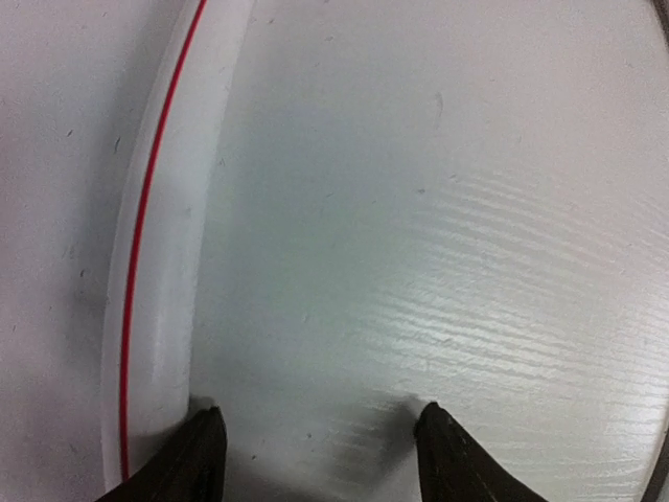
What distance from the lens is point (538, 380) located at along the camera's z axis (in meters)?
0.098

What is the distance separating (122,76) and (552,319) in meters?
0.186

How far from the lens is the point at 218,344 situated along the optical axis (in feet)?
0.329

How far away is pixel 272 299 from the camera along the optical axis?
0.337ft

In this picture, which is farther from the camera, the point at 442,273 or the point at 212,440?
the point at 442,273

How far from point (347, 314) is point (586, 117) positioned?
5.01 inches

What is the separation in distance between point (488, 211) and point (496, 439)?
7.5 cm

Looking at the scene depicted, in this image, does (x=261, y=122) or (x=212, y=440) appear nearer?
(x=212, y=440)

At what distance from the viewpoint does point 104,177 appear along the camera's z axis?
111 mm

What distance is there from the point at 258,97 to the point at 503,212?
0.091m

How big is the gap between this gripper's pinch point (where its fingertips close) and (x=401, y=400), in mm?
23

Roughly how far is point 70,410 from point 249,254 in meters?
0.090

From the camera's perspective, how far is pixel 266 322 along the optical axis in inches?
4.00

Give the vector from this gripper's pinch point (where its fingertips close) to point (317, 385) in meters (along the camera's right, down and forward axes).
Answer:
(-0.003, -0.011, 0.005)

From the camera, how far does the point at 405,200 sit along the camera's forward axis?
108mm

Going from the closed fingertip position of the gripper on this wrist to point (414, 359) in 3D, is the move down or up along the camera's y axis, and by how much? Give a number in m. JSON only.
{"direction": "up", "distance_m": 0.018}

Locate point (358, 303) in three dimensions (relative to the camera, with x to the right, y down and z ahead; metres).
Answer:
(0.009, 0.017, 0.102)

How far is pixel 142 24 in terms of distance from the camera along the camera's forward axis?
0.124 m

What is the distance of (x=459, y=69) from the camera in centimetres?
11.7

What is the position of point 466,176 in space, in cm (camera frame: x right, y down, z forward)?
(4.6, -2.2, 10.9)

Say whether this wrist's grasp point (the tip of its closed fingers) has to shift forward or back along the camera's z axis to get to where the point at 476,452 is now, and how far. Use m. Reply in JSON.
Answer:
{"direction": "back", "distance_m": 0.028}

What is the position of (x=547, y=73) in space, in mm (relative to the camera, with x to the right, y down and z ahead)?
(93, -72, 118)

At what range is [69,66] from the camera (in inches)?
4.79

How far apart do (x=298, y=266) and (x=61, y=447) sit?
0.115m
